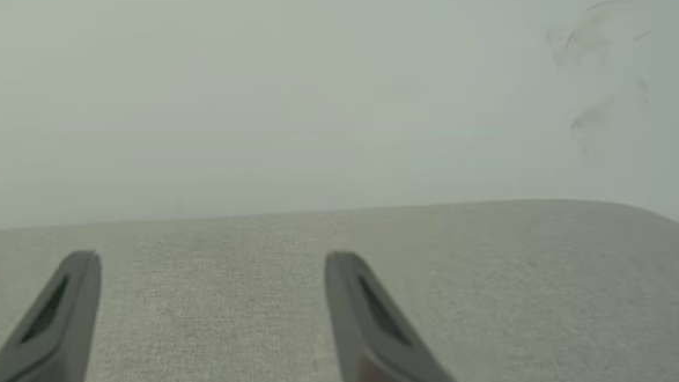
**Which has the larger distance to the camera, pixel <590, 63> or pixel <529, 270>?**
pixel <590, 63>

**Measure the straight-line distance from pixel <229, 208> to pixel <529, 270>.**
38.3 centimetres

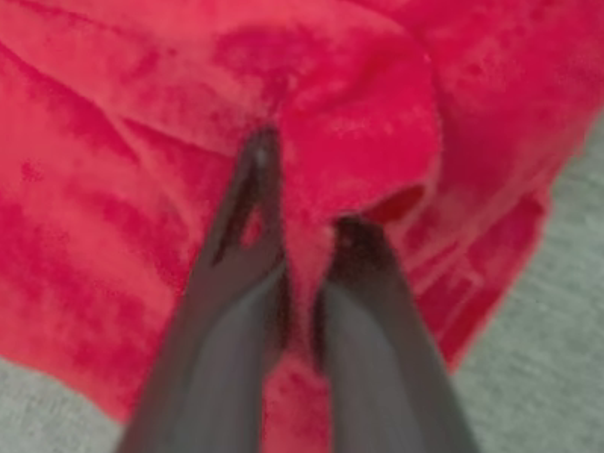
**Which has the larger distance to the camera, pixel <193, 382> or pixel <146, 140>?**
pixel <146, 140>

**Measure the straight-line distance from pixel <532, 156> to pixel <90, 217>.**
6.5 centimetres

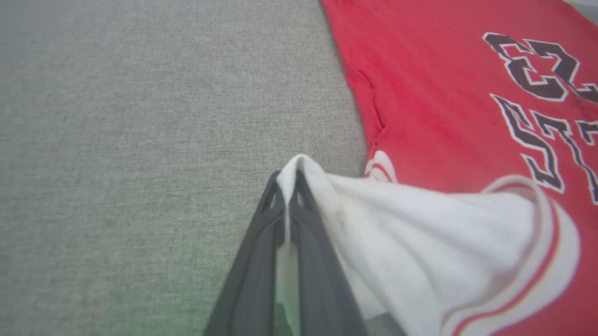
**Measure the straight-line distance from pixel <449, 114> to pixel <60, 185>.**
22.2 centimetres

